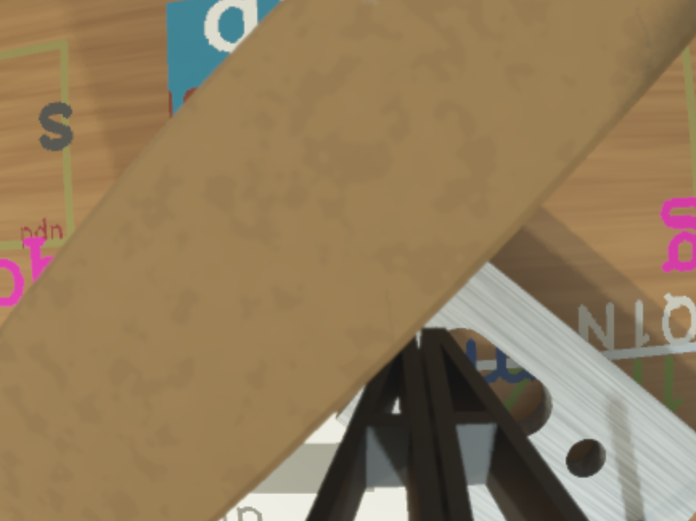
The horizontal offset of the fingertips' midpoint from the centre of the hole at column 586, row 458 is 0.089m.
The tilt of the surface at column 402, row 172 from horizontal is 0°.
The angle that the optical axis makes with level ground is 83°.
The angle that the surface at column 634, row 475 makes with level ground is 0°.
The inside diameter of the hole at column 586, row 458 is 0.015m.
